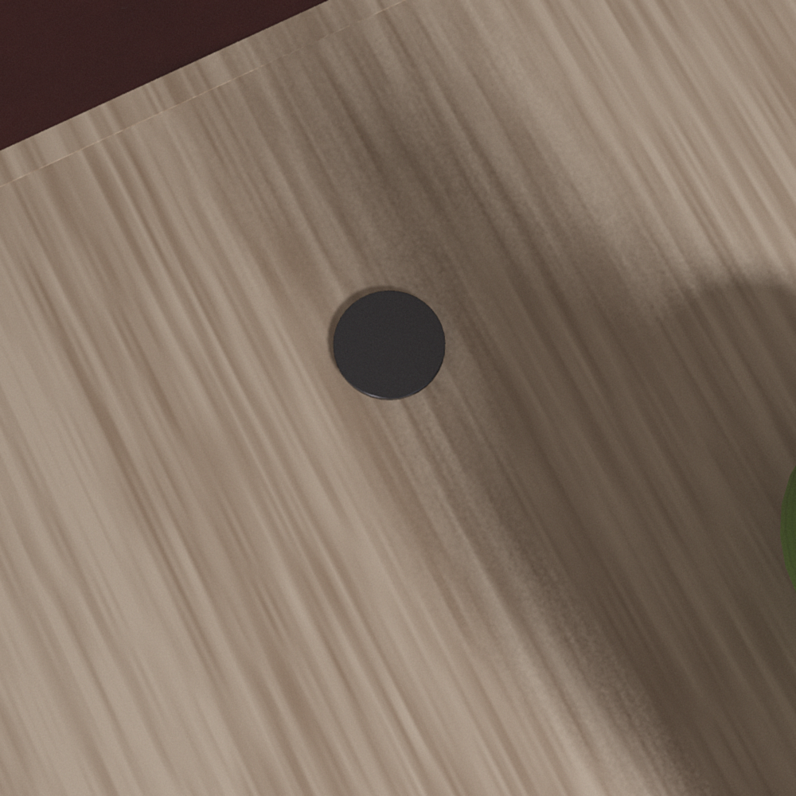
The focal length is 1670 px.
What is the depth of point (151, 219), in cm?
38.4
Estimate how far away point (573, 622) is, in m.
0.361
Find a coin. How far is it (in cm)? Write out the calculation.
Position in the image: (389, 345)
Edge pixels: (333, 345), (445, 345)
Apparent span = 445 - 333 = 112 px
Real span ≈ 2.5 cm
Depth = focal length × real span / apparent span = 1670 × 2.5 / 112 = 37.3 cm
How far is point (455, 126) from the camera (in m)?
0.389
